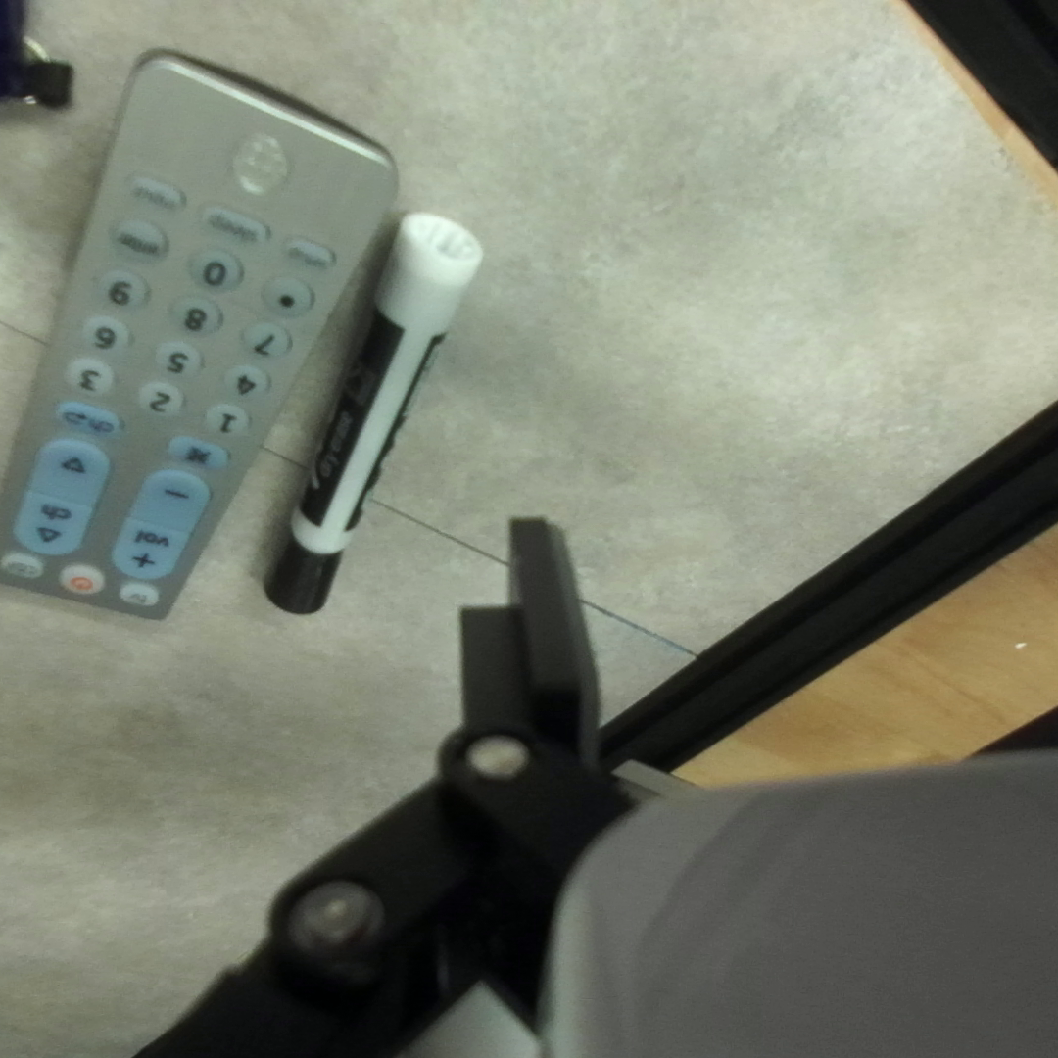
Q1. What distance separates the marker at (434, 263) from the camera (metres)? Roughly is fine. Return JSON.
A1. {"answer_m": 0.22}

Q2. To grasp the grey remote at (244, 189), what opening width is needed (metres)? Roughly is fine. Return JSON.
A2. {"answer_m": 0.05}

